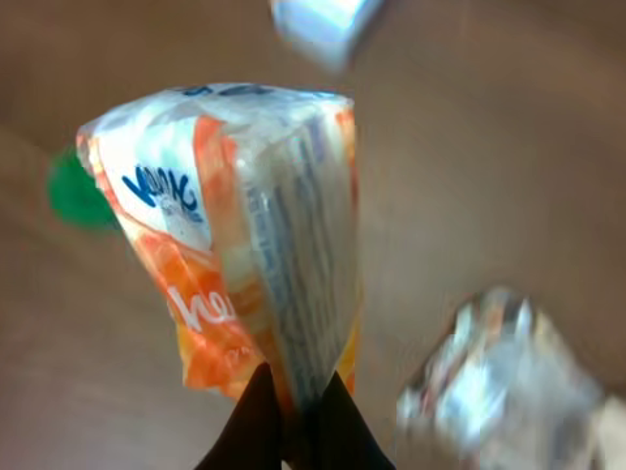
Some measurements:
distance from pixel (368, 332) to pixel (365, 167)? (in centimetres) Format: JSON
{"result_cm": 15.5}
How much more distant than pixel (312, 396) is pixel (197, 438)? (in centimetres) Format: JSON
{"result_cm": 30.3}
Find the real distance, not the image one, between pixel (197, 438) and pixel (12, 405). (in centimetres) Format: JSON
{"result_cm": 17.9}
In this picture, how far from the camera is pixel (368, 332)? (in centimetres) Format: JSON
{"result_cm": 39.2}
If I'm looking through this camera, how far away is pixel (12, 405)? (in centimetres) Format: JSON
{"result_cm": 39.2}
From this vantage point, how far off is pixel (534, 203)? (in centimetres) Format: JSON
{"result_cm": 40.2}
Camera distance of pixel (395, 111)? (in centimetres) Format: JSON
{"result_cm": 41.5}
